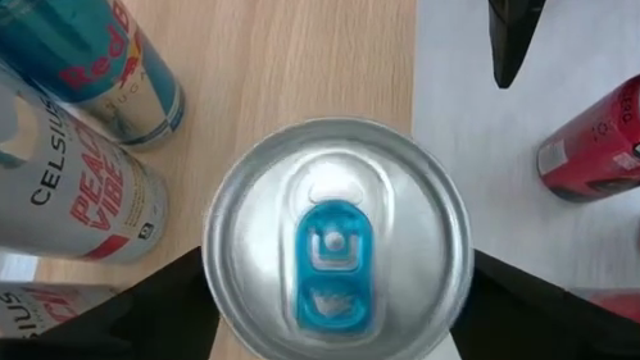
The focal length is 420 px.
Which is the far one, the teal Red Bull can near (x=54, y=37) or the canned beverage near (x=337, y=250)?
The teal Red Bull can

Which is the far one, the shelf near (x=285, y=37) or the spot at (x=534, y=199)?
The spot at (x=534, y=199)

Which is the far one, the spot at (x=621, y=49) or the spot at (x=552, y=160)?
The spot at (x=621, y=49)

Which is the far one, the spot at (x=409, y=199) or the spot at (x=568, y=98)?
The spot at (x=568, y=98)

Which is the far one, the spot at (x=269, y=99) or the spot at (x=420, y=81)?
The spot at (x=420, y=81)

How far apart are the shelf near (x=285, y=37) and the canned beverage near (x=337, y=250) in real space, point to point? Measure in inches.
7.5 in

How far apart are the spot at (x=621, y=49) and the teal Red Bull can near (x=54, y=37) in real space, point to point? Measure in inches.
18.1 in

